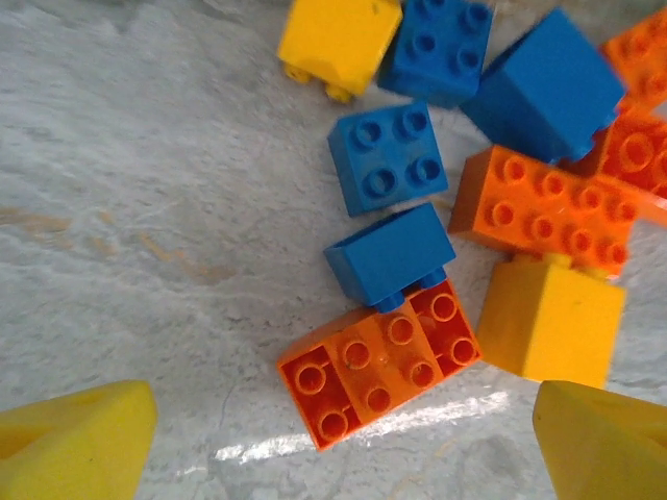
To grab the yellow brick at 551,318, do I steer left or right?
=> Right
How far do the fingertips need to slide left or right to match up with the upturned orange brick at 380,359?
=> 1.2cm to the right
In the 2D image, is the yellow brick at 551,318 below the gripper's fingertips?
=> No
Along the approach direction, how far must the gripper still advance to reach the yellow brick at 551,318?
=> Roughly 4.2cm
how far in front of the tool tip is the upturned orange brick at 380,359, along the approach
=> Roughly 3.5cm
